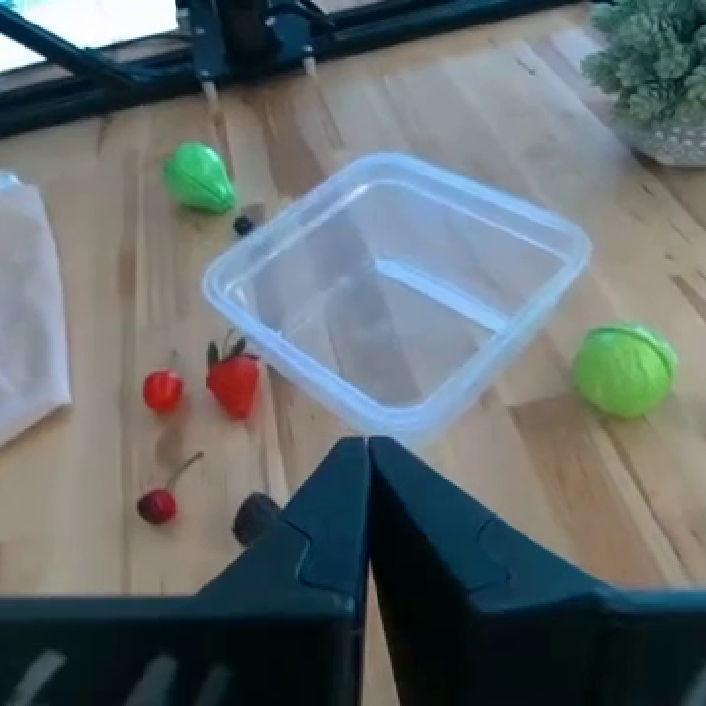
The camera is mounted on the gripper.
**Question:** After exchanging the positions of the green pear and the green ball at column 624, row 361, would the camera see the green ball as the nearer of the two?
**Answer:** no

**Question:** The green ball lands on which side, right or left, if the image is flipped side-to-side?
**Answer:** left

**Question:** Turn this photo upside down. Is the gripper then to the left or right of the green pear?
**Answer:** left

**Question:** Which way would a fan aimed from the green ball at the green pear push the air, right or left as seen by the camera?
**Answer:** left

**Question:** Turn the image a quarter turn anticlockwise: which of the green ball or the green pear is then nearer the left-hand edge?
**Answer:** the green pear

